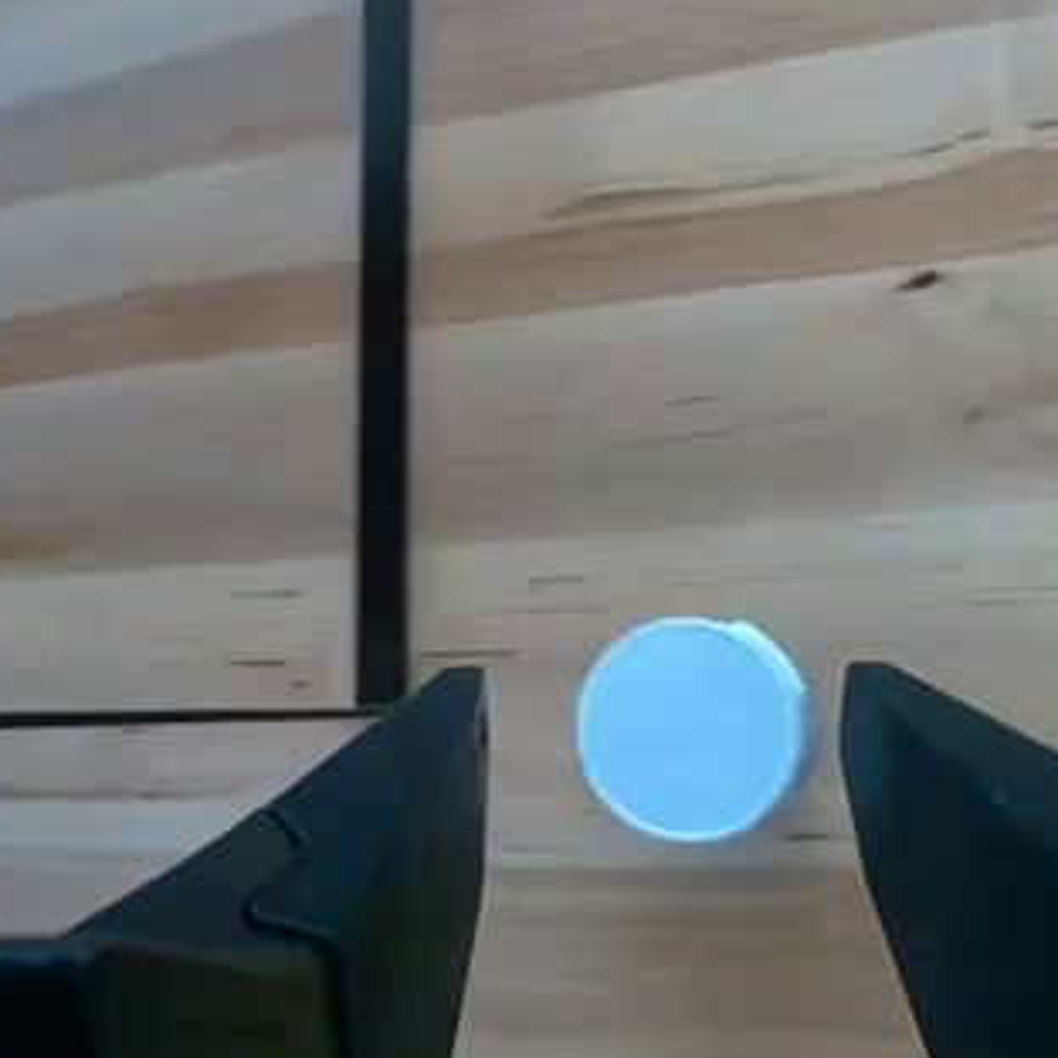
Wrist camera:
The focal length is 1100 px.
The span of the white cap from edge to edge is 2.7 cm.
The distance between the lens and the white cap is 12.7 cm.
